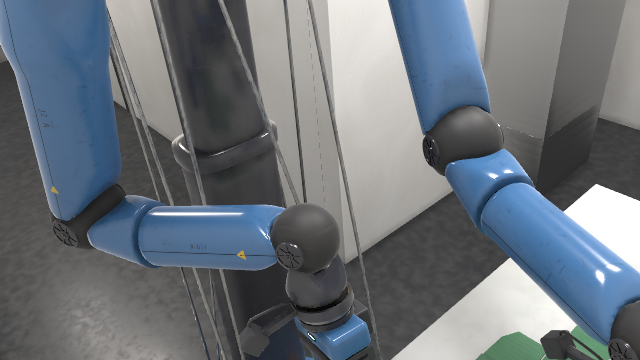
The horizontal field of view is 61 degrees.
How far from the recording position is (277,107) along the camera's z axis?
209.1 centimetres

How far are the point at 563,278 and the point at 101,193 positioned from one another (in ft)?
1.78

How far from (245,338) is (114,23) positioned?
2907 millimetres

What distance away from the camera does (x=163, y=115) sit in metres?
3.09

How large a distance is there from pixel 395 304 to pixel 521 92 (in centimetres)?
101.1

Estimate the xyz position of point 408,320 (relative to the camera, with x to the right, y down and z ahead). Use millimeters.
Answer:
(318, 504, 1947)

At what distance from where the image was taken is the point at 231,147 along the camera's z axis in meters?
0.90

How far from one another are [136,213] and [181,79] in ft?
0.81

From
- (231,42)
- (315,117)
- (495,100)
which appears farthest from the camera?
(495,100)

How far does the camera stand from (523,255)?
1.831ft

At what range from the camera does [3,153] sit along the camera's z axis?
3.21 metres

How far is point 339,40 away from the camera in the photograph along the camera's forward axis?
67.12 inches

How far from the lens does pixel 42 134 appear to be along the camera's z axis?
0.59m

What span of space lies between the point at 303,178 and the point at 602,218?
0.57m

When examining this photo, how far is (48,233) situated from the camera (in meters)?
2.54

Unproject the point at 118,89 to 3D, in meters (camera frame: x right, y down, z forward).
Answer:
(-1.307, -0.587, 3.517)

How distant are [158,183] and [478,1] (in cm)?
176.8

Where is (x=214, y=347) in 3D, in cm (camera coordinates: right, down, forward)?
(-37.2, 59.1, 191.4)

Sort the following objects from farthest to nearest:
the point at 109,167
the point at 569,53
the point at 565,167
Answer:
1. the point at 565,167
2. the point at 569,53
3. the point at 109,167

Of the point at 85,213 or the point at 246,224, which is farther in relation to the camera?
the point at 85,213

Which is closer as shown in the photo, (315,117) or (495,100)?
(315,117)

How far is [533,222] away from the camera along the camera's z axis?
55.9 cm

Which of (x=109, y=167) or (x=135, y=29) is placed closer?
(x=109, y=167)
